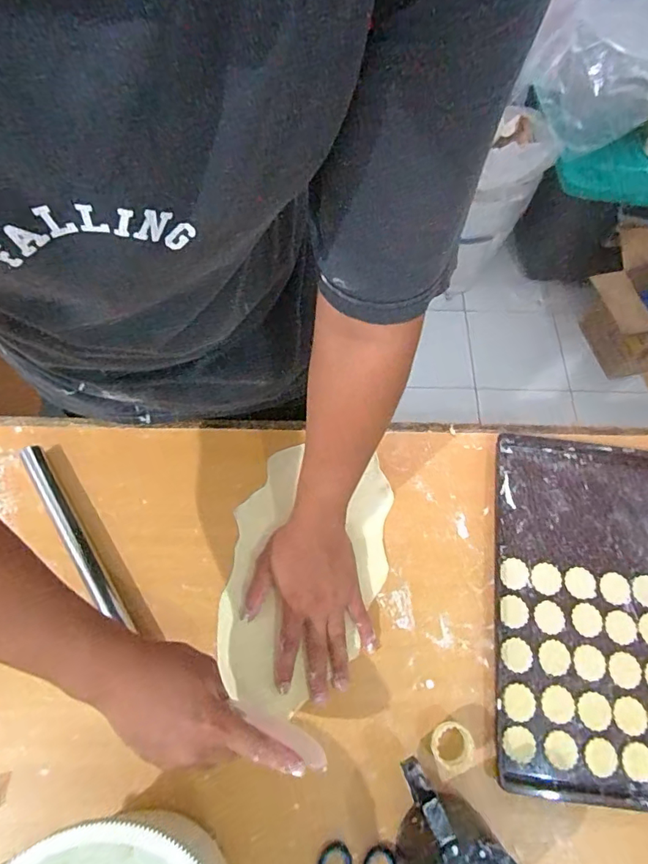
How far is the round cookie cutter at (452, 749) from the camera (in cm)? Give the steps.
Opposite edges: (452, 720), (452, 776)
Actual span parallel to the image plane ≈ 5.4 cm
Span in pixels = 776 - 720 = 56 px
Focal length ≈ 480 px
Depth = focal length × actual span / span in pixels = 480 × 5.4 / 56 = 46.3 cm
